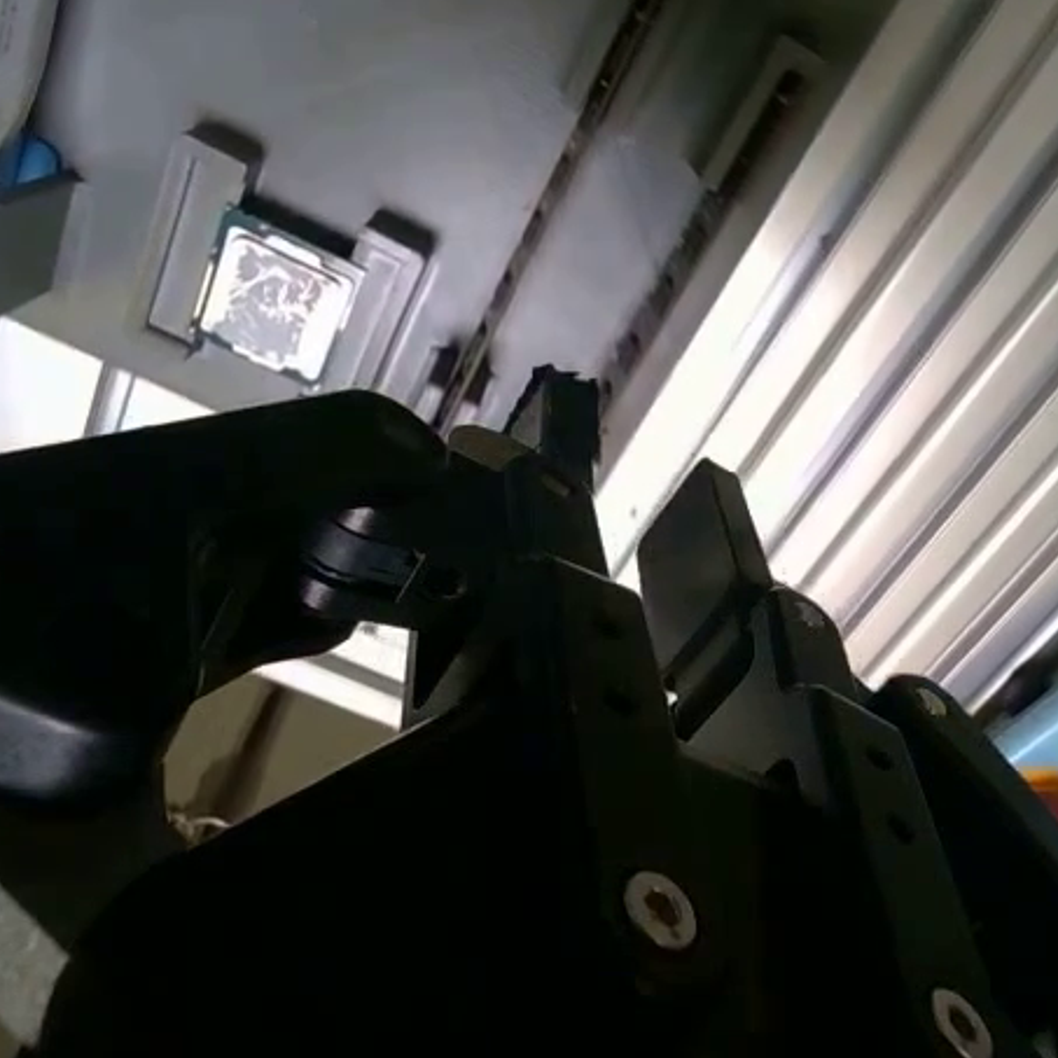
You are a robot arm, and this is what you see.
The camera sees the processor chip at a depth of 24 centimetres.
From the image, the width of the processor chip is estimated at 3 centimetres.
